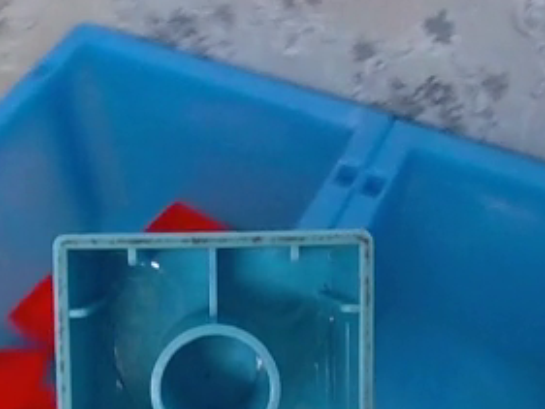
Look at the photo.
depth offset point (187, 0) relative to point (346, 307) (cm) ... 25.7
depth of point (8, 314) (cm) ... 34.8
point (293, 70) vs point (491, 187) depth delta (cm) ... 4.5
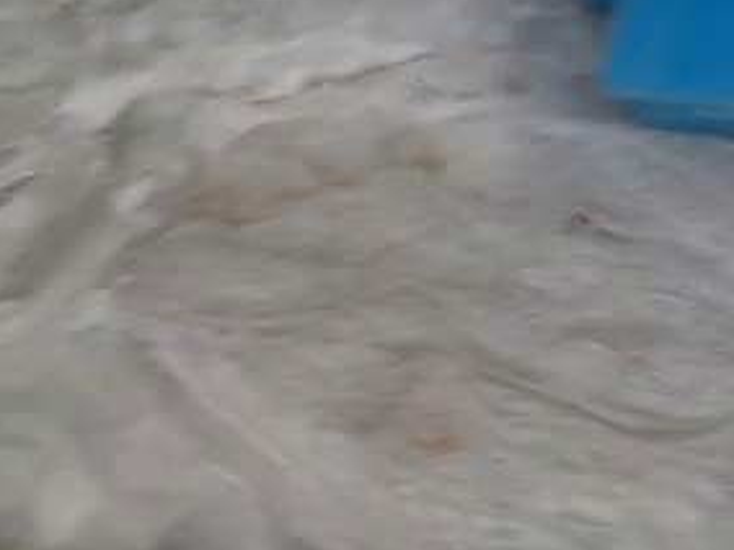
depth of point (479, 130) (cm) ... 23.6
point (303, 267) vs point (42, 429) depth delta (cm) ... 2.8
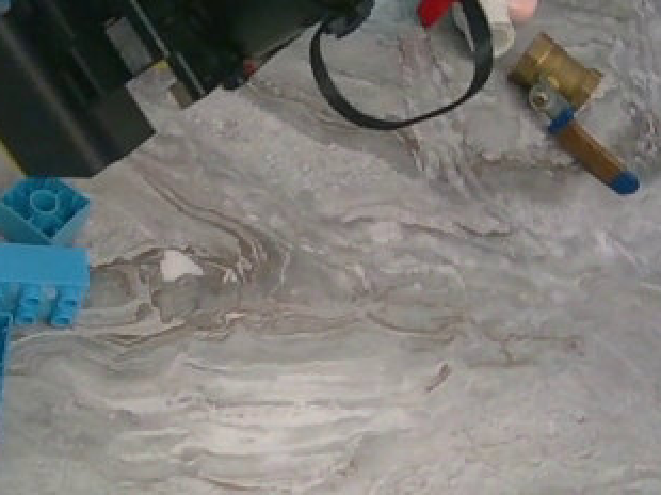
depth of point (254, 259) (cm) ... 43.7
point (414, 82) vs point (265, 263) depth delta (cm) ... 14.9
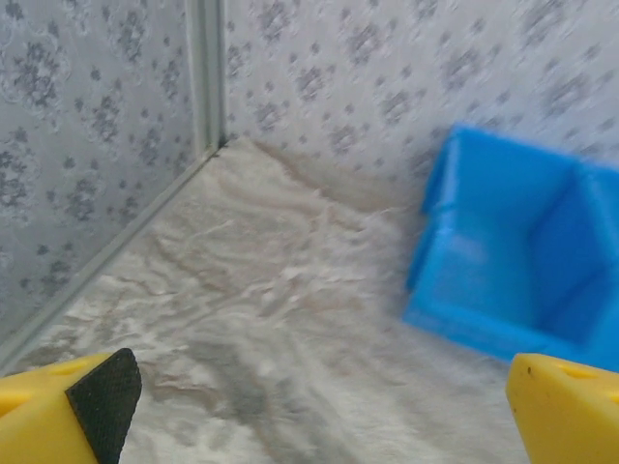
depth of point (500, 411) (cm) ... 31.8
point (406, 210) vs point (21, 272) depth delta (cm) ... 15.3
